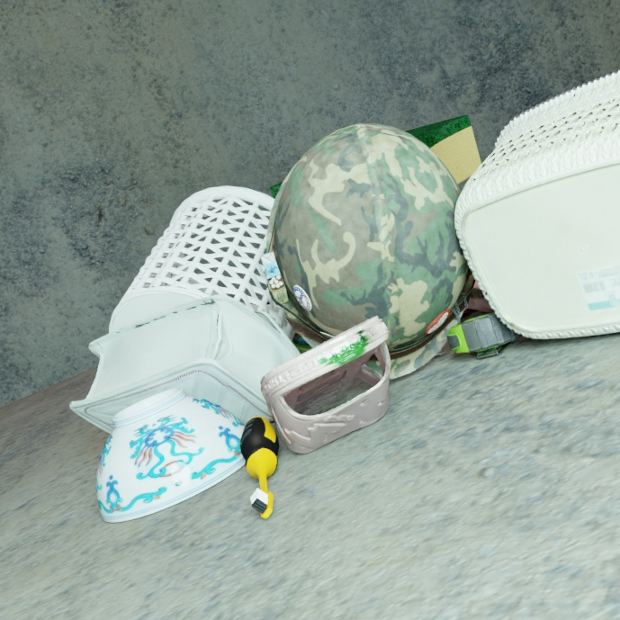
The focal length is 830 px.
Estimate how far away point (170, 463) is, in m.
0.673
